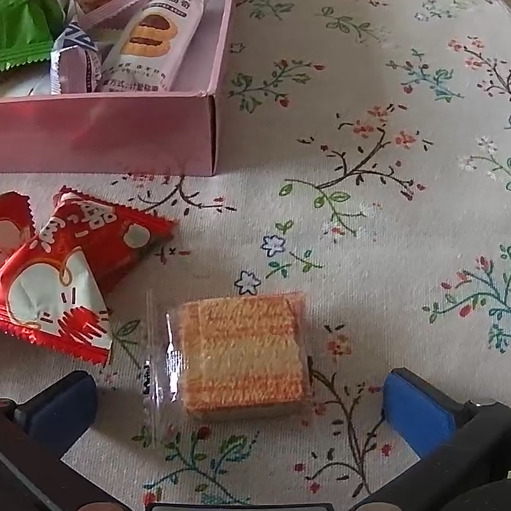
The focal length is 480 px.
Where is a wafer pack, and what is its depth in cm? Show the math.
Pixel: (237, 356)
Endpoints: (221, 298), (233, 418)
Size in the image = sqrt((233 - 221)**2 + (418 - 298)**2) = 121 px
Real size ~ 3.7 cm
Distance = focal length * real size / size in the image = 480 * 3.7 / 121 = 14.7 cm
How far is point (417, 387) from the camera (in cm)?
11.3
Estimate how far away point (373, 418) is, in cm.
14.7
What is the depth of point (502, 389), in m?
0.148
